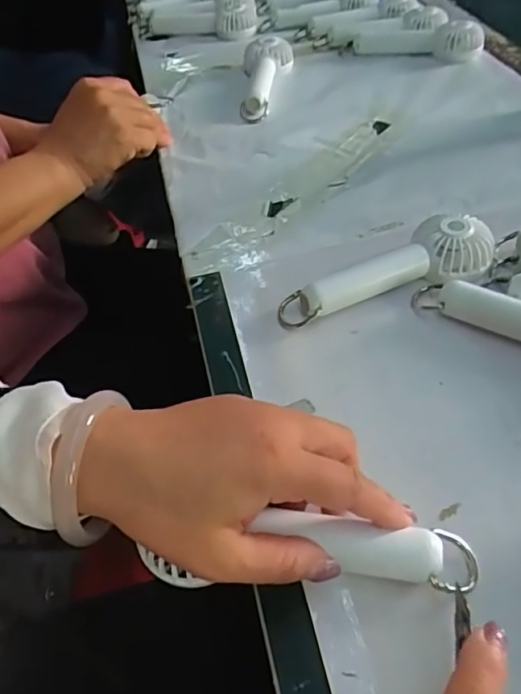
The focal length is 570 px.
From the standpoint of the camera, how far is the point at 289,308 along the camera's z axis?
0.403m

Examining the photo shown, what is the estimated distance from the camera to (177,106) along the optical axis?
634 mm

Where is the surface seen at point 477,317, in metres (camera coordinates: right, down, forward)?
(0.144, -0.020, 0.379)

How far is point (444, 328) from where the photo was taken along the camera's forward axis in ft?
1.270

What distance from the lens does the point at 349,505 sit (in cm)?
25.5

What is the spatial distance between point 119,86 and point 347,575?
0.474 m

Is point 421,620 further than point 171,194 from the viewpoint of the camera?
No

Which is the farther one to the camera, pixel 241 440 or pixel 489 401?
pixel 489 401

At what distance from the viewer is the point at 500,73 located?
0.645 metres

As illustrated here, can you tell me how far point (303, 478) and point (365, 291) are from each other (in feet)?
0.642

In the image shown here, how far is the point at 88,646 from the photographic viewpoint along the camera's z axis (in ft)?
1.023

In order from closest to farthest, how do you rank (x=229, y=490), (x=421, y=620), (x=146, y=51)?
(x=229, y=490), (x=421, y=620), (x=146, y=51)

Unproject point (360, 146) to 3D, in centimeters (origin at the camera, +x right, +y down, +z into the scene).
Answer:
(9.7, -19.4, 55.4)

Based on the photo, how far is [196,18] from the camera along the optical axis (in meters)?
0.786

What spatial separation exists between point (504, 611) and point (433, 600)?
0.033 metres

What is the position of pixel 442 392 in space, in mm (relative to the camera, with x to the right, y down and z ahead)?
(112, 28, 352)

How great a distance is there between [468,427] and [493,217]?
0.711ft

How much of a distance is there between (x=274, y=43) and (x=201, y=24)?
181 millimetres

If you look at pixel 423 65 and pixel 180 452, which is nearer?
pixel 180 452

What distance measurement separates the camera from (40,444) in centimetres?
23.9

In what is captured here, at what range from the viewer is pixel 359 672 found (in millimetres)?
253

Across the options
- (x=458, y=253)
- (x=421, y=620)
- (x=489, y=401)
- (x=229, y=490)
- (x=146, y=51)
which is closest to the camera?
(x=229, y=490)

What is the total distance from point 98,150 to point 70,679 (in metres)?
0.407
